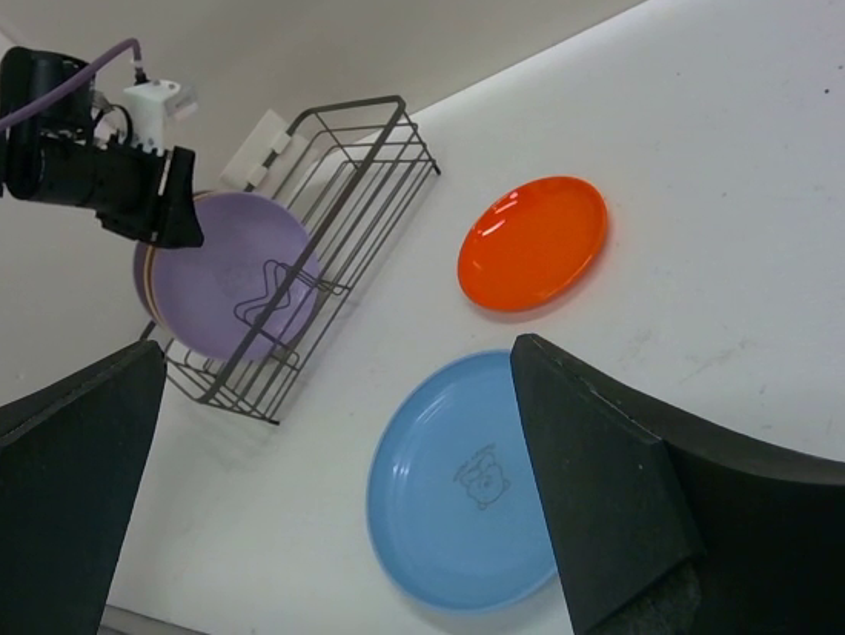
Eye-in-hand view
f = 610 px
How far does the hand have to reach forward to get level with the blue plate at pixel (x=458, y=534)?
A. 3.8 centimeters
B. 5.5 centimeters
B. 5.5 centimeters
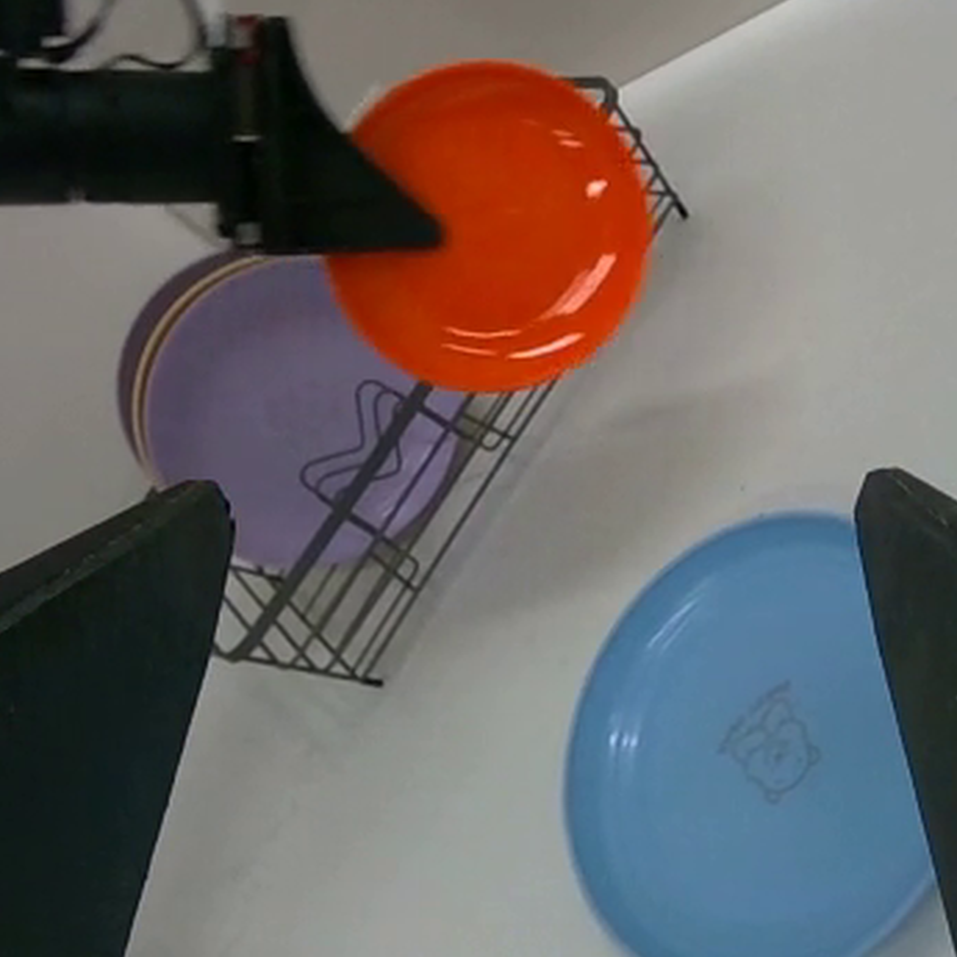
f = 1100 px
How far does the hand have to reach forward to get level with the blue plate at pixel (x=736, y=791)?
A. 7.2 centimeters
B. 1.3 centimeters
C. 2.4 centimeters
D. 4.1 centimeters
A. 7.2 centimeters
